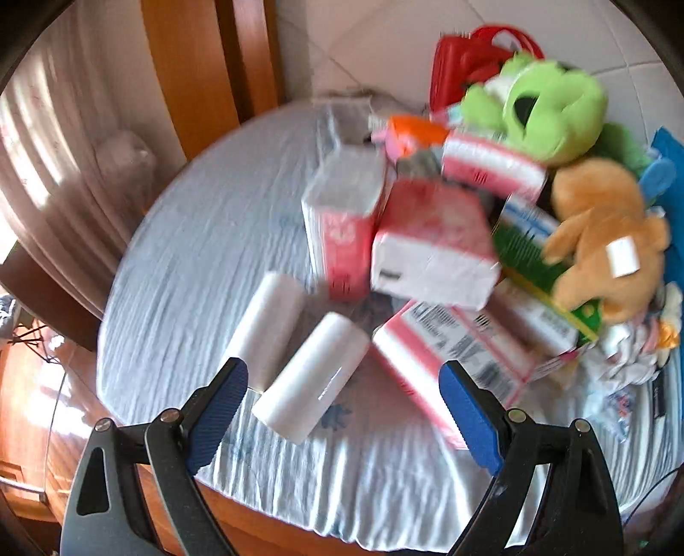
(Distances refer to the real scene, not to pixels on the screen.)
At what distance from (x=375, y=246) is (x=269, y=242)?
0.595 ft

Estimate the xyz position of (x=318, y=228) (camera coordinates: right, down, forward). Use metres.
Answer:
(-0.014, -0.039, 0.176)

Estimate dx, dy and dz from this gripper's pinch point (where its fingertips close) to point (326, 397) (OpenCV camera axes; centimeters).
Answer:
(-0.9, 4.5, 4.5)

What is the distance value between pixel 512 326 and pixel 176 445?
244 millimetres

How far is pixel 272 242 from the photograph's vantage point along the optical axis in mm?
312

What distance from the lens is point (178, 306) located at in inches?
10.65

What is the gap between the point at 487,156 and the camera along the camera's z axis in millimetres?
208

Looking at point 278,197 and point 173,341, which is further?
point 278,197

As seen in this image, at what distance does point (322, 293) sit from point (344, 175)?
116 millimetres

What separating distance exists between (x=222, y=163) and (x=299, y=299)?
387 millimetres

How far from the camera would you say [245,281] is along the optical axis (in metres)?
0.282

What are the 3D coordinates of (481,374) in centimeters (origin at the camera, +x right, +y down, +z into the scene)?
(10.0, 6.2, 15.7)

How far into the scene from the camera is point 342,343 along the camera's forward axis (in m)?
0.186

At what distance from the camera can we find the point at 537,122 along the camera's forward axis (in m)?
0.144

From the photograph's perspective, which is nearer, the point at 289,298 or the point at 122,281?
the point at 289,298

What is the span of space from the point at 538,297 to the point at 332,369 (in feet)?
0.618

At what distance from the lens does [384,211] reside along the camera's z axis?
0.178 m

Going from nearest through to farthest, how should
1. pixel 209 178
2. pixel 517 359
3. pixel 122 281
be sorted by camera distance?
pixel 517 359, pixel 122 281, pixel 209 178

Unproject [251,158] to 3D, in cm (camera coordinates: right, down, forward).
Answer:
(-16.8, -24.1, 43.8)

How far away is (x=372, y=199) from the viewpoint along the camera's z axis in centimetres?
16.7

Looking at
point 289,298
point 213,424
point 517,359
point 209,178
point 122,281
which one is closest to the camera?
point 213,424

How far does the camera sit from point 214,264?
0.983 ft

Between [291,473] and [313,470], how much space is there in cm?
1.9

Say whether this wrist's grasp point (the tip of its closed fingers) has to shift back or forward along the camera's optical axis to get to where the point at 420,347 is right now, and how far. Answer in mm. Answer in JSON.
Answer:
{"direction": "forward", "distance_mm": 44}

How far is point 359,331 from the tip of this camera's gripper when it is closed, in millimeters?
65

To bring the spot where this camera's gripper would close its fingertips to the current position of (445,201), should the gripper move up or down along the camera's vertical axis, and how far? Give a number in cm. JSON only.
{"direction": "up", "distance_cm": 10.2}

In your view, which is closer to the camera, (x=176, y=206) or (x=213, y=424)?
(x=213, y=424)
